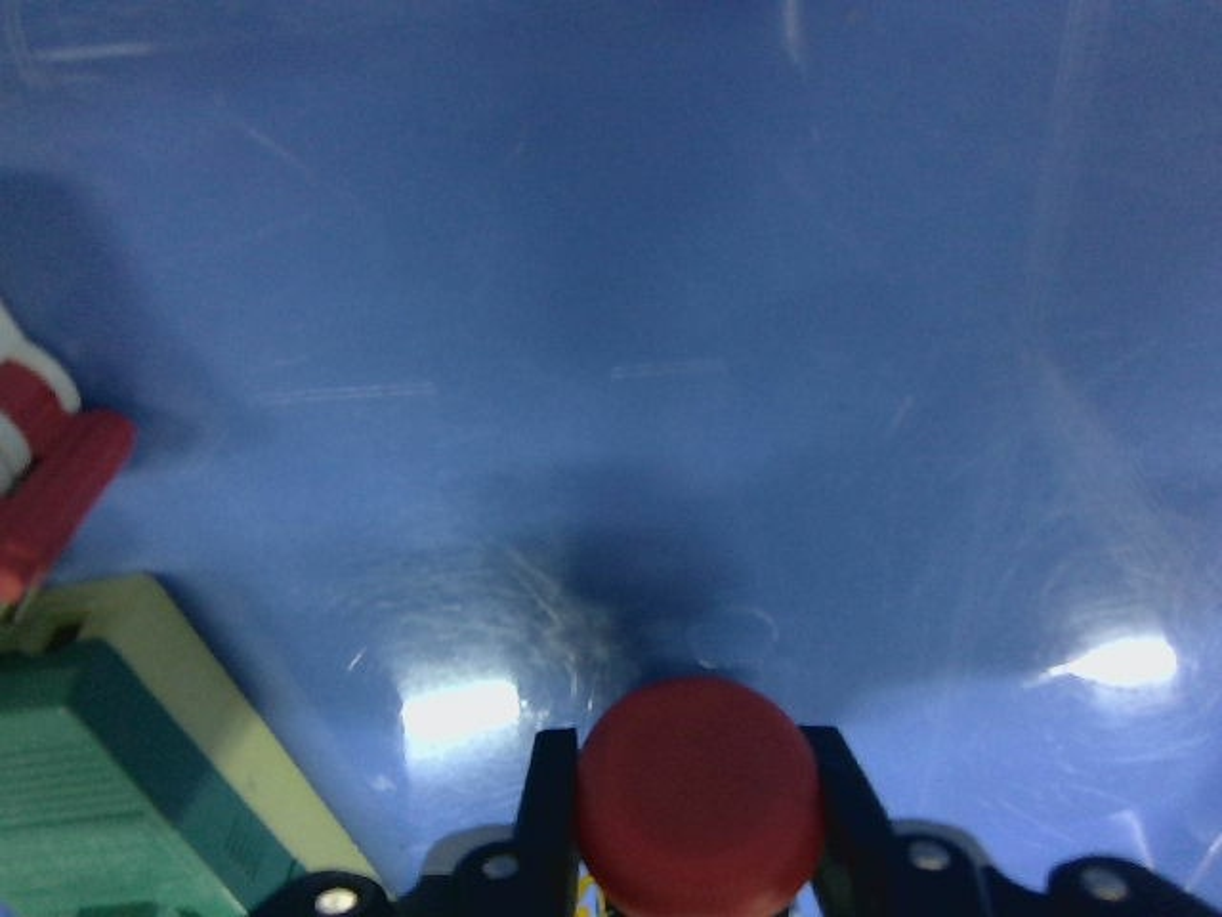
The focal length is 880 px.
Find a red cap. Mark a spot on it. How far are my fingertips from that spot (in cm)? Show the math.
Where the fingertips would meet: at (684, 779), depth ≈ 16.0 cm
Red cap: at (697, 774), depth ≈ 12.7 cm
Ahead = object depth − fingertip depth = 12.7 − 16.0 = -3.3 cm
Right of the fingertips ≈ -0.1 cm
Down from the fingertips ≈ -1.3 cm
Distance = √(ahead² + right² + down²) = √((-3.3)² + (-0.1)² + (-1.3)²) = 3.5 cm
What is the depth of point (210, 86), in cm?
11.8
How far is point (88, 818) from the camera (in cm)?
14.8
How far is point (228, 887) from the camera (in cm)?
16.3
